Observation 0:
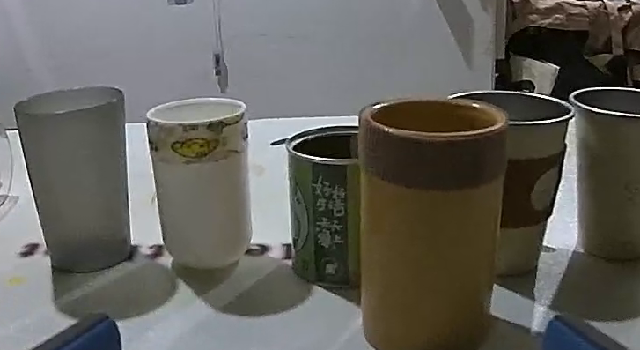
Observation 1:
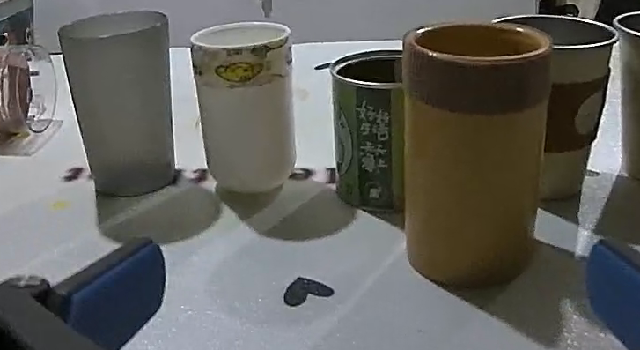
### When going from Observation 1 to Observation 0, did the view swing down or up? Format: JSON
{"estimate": "up"}

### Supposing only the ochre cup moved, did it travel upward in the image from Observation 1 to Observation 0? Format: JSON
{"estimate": "no"}

